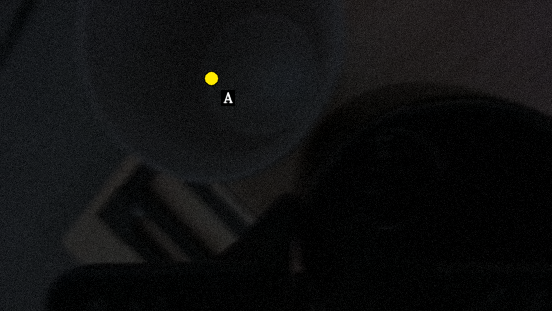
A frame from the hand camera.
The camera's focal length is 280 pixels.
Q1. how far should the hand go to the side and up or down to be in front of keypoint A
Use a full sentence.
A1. Lining up the fingers on keypoint A means moving them 5.7cm to the left and 4.2cm up.

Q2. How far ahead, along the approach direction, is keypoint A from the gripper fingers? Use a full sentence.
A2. The gripper's remaining advance to be level with keypoint A is 10.3cm.

